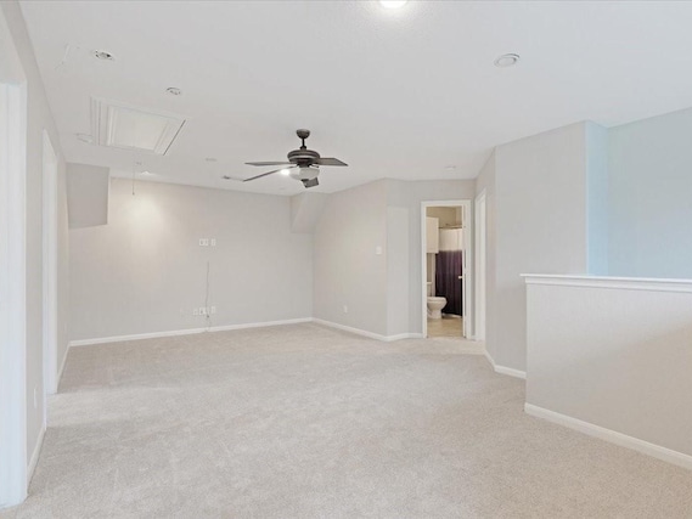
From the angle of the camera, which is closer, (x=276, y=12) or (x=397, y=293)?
(x=276, y=12)

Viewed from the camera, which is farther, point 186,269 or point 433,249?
point 433,249

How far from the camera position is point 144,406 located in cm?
335

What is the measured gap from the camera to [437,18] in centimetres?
204

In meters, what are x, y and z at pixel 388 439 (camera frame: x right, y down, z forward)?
(0.30, 1.25, 2.68)

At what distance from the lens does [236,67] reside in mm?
2589

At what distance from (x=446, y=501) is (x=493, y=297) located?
116 inches

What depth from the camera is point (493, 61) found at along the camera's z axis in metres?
2.48

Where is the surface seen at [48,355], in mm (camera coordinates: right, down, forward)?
(-2801, 904, 3712)

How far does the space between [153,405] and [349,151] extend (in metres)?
3.25

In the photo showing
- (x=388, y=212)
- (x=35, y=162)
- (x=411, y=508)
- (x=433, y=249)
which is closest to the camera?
(x=411, y=508)

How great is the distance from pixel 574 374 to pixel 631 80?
218 cm

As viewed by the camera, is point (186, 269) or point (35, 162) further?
point (186, 269)

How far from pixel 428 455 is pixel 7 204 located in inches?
109

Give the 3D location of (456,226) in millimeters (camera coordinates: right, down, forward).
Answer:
(2467, -731, 8552)

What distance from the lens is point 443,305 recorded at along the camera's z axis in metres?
7.83

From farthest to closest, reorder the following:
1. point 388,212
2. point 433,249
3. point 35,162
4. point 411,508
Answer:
point 433,249
point 388,212
point 35,162
point 411,508

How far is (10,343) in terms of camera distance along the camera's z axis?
6.69 ft

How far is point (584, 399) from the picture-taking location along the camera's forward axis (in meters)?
2.79

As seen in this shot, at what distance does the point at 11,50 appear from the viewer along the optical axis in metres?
1.86

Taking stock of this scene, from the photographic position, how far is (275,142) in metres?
4.17

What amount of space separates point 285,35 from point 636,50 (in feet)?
6.97

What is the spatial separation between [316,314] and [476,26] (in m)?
6.27
